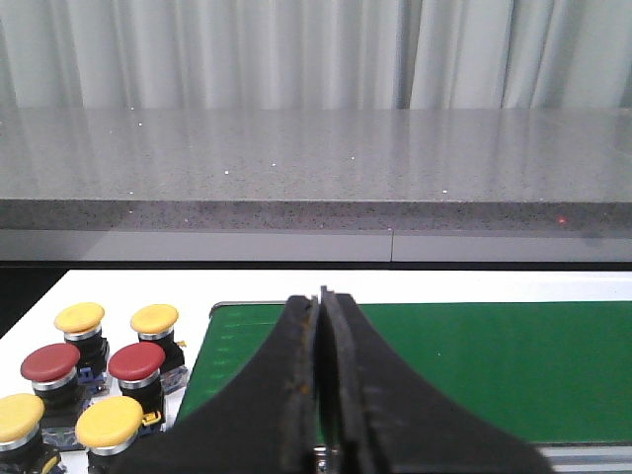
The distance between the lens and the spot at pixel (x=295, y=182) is 640 mm.
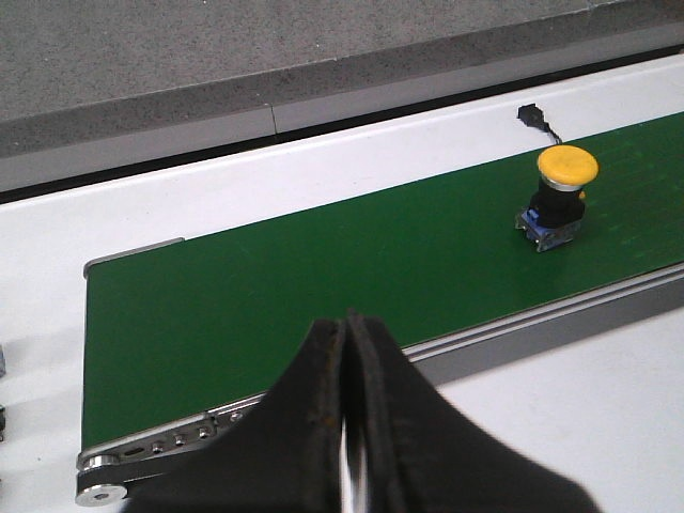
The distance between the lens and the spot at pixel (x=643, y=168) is 446 mm.
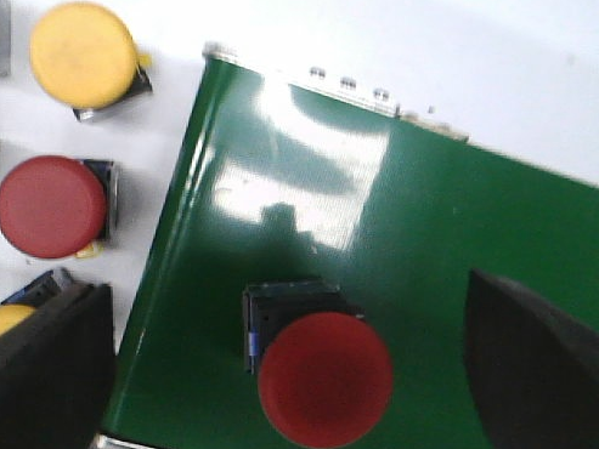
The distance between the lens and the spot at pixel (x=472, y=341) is 117 mm.
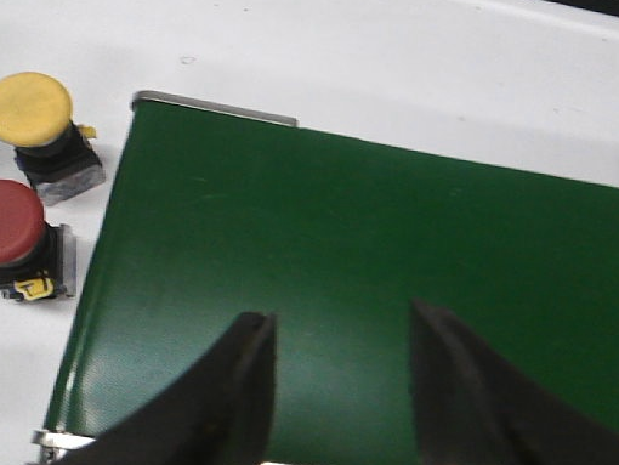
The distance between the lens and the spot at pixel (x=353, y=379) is 255 mm.
